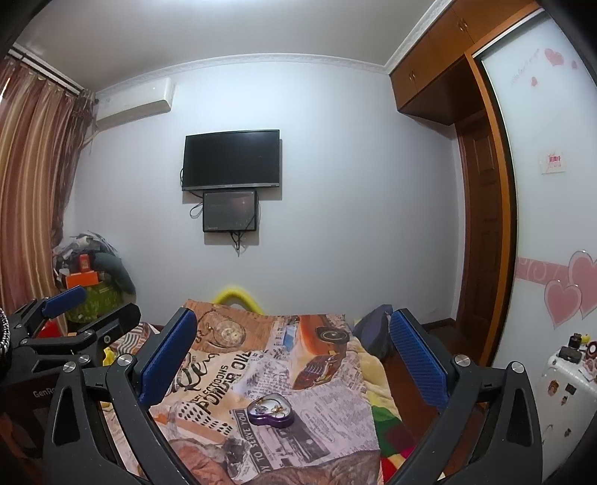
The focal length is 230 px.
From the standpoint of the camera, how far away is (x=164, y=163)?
5.192ft

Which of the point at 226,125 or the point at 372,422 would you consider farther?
the point at 226,125

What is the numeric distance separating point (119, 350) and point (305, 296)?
4.389 ft

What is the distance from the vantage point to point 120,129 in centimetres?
151.0

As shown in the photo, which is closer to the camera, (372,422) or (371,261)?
(372,422)

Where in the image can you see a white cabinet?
[563, 377]

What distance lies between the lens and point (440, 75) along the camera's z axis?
98.1 cm

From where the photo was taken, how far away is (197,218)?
1.641 meters

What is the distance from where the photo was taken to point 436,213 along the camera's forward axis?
177.9 cm

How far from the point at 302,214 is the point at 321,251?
310 millimetres

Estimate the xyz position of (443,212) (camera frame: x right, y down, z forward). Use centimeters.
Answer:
(140.4, -31.5, 178.5)

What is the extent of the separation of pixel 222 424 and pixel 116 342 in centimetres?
98.6

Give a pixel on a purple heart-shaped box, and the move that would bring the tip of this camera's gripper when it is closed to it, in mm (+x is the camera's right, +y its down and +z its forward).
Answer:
(271,409), offset (-46, 333, 301)

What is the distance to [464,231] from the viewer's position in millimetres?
1736

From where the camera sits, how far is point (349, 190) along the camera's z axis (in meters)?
1.704

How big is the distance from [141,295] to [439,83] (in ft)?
9.450

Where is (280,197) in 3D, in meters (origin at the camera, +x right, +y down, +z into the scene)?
(-0.083, -0.360, 1.674)

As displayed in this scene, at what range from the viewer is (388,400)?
499 millimetres
